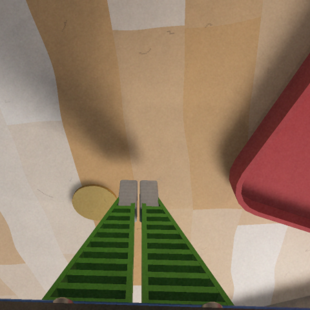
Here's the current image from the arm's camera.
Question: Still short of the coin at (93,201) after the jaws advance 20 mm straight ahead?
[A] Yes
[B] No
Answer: B

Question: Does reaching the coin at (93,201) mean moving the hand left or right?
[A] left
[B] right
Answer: A

